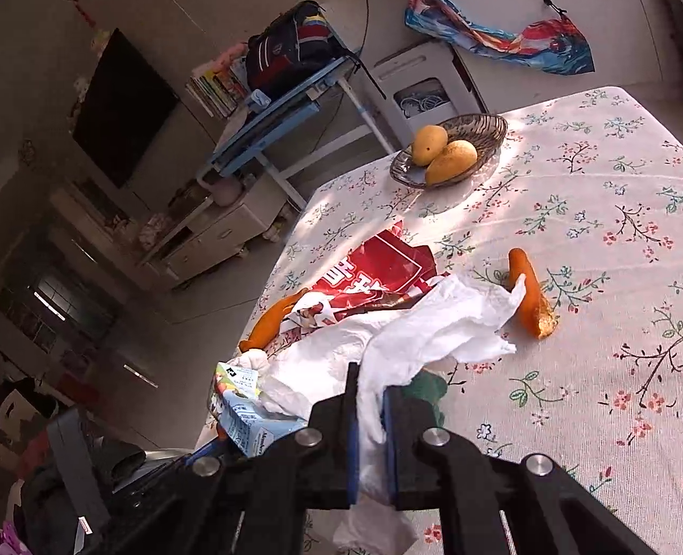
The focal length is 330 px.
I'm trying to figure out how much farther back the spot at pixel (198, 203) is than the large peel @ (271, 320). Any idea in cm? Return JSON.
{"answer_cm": 140.8}

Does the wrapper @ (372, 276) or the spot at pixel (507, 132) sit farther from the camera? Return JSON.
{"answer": "spot at pixel (507, 132)"}

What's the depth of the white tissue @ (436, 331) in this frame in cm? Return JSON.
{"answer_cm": 11.8}

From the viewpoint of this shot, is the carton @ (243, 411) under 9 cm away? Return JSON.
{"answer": false}

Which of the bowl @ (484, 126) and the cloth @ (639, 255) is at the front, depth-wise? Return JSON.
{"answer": "cloth"}

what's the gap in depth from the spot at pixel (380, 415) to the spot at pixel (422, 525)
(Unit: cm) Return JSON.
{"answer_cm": 3.6}

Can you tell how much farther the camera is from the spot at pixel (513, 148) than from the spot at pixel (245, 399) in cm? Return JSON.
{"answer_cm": 8.0}

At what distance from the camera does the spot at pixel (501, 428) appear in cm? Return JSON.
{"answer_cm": 14.4}

